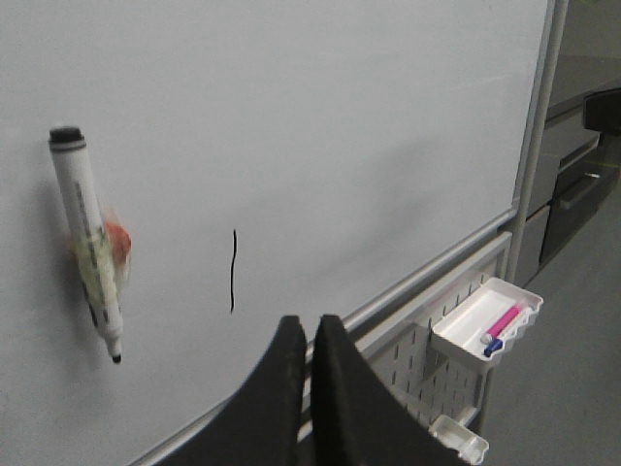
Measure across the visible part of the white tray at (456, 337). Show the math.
Real size ≈ 9.3 cm
Edges: (464, 302), (513, 345)
Apparent size = √((513 − 464)² + (345 − 302)²) = 65 px
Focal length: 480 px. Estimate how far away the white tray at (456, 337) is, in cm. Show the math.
Distance = focal length × real size ÷ apparent size = 480 × 9.3 ÷ 65 = 68.7 cm
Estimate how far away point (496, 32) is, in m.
0.527
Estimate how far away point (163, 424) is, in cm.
31.5
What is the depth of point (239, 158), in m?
0.303
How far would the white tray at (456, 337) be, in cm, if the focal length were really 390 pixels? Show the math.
Distance = focal length × real size ÷ apparent size = 390 × 9.3 ÷ 65 = 55.8 cm
